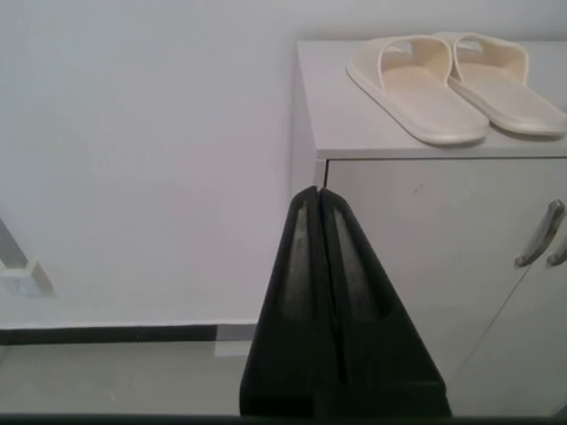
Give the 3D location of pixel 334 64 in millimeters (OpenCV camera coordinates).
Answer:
(51, -148, 384)

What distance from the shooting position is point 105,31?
0.431m

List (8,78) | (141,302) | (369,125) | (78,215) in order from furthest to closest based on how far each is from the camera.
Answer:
(141,302) > (78,215) > (8,78) > (369,125)

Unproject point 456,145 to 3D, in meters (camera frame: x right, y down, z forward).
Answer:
(0.123, -0.048, 0.272)

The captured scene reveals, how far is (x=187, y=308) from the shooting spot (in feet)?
2.499

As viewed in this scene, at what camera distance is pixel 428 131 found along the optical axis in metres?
0.267

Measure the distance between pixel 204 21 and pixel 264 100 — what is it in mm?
112

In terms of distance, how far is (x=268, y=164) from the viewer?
1.803ft

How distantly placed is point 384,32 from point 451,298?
313mm

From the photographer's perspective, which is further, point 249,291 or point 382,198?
point 249,291

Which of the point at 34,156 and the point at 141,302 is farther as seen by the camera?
the point at 141,302

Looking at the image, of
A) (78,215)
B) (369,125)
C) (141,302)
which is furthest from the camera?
(141,302)

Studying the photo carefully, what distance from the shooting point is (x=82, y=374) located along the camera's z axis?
767 mm

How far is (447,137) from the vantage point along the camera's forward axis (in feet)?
0.856

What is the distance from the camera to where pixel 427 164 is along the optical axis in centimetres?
27.7

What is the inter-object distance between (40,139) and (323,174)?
1.406ft

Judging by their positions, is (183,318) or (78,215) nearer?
(78,215)

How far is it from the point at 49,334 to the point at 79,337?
61 millimetres

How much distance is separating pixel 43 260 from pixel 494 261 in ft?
2.223

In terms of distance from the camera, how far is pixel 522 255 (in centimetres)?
35.4

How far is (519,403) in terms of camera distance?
1.938 ft

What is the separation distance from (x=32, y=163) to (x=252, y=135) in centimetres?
30.8

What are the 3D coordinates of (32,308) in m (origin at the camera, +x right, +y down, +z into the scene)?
(-0.487, 0.186, 0.735)
